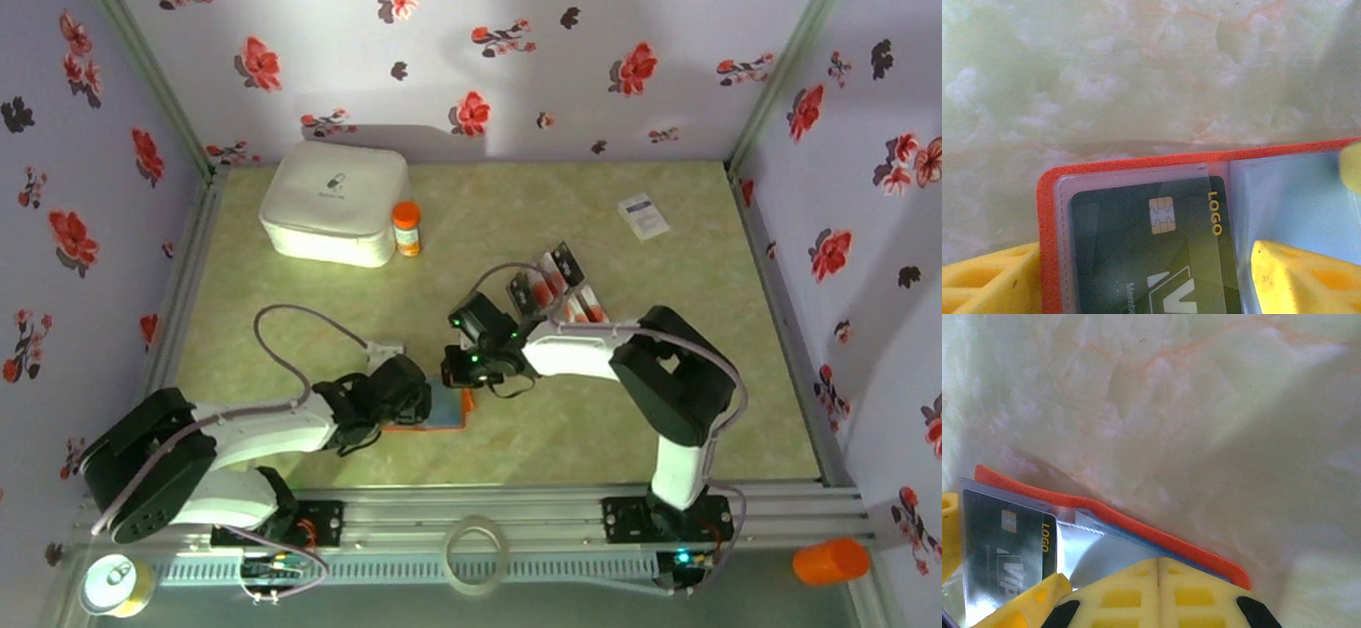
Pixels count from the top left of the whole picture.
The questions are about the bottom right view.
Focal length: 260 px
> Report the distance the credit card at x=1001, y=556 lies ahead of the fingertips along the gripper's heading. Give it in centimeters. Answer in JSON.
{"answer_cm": 3.3}
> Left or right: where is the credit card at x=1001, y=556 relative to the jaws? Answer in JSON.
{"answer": "left"}
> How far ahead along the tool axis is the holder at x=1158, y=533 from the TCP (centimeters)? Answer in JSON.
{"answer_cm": 1.2}
